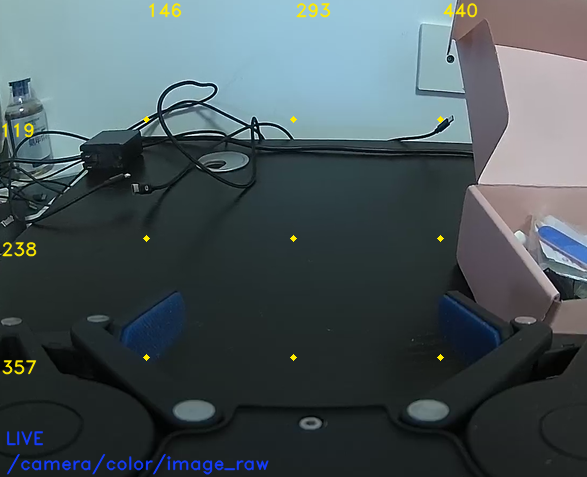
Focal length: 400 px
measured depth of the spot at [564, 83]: 9.6 in
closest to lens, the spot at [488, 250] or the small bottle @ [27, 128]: The spot at [488, 250]
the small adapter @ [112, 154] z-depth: 16.1 in
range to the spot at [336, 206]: 13.9 in
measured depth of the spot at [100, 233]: 12.2 in
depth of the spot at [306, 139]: 19.9 in
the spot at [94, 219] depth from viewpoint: 13.0 in
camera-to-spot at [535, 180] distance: 9.3 in
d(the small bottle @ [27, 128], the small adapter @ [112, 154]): 8.3 in
